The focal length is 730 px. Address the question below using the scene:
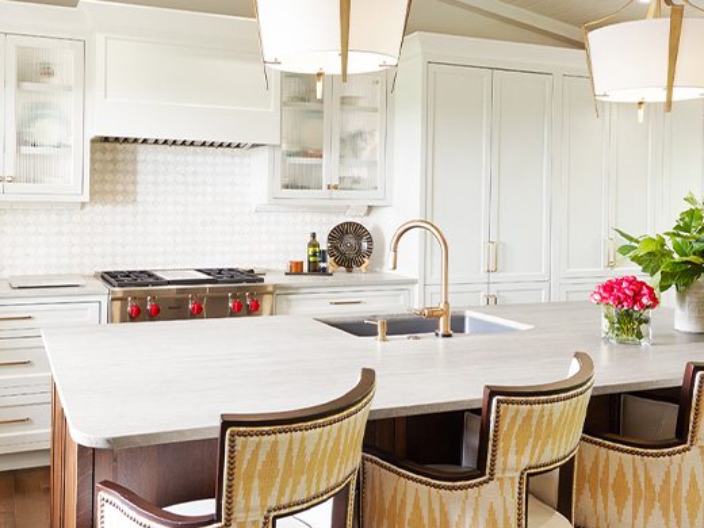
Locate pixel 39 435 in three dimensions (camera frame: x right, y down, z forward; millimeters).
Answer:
(-1578, 859, 3600)

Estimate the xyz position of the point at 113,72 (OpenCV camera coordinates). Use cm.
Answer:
(-131, -105, 381)

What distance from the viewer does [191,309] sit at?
151 inches

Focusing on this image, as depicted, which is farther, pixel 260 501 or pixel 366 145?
pixel 366 145

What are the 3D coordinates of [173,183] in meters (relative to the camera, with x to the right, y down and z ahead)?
(-1.12, -0.51, 4.45)

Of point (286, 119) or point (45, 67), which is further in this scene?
point (286, 119)

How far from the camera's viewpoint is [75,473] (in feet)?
5.75

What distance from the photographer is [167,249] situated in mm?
4460

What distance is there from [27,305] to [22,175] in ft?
2.37

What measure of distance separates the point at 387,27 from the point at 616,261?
399 cm

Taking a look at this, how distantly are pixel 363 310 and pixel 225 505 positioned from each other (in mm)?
3148

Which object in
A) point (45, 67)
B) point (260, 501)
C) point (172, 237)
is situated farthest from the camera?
point (172, 237)

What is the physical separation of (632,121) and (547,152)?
820 mm

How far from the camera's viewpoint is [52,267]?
412 centimetres

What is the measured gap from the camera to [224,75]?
4151 millimetres

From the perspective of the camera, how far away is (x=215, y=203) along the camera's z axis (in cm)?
460

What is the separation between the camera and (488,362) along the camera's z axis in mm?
2299

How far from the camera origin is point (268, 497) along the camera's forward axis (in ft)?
4.48

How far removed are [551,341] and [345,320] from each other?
0.76 meters

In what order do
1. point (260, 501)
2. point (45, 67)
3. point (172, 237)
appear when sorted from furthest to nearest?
1. point (172, 237)
2. point (45, 67)
3. point (260, 501)

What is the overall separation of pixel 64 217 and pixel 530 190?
303 centimetres

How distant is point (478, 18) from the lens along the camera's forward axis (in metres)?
5.52

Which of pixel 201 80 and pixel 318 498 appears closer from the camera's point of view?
pixel 318 498
